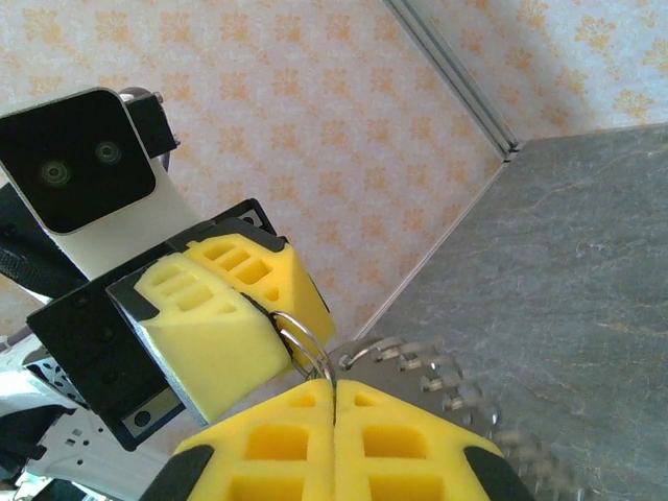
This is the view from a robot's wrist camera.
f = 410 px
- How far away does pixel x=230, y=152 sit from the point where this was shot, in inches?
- Approximately 28.8 inches.
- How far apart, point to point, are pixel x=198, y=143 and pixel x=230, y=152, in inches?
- Looks like 2.2 inches.
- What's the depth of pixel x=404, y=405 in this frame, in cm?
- I'd estimate 7.8 centimetres.
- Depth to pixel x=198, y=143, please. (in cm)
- It's 71.2 centimetres away.
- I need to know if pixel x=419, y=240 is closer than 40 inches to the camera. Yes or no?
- Yes.
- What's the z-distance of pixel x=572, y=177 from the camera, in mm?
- The depth is 639 millimetres.
